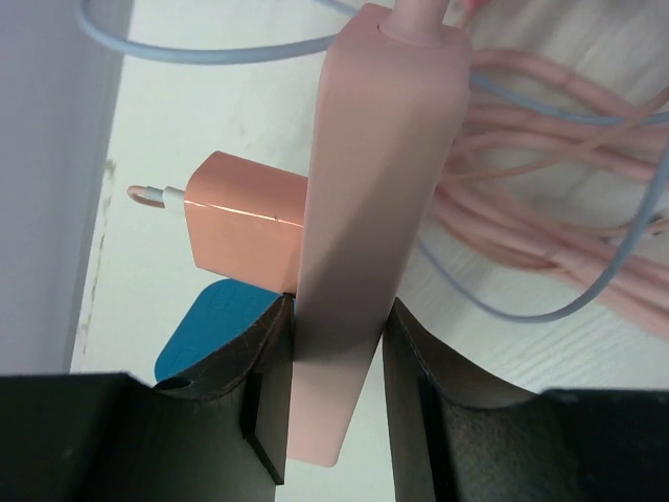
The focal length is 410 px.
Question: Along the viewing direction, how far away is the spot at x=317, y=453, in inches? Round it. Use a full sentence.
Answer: The camera sees the spot at x=317, y=453 at a depth of 7 in.

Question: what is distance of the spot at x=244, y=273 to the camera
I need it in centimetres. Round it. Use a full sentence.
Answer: The camera is separated from the spot at x=244, y=273 by 15 cm.

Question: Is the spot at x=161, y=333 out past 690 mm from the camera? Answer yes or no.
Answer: no

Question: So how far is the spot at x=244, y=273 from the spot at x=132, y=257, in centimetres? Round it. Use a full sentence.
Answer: The distance separating the spot at x=244, y=273 and the spot at x=132, y=257 is roughly 27 cm.

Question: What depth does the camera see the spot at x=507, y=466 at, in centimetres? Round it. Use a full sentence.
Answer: In this image, the depth of the spot at x=507, y=466 is roughly 4 cm.

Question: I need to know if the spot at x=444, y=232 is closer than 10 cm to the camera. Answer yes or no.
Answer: no

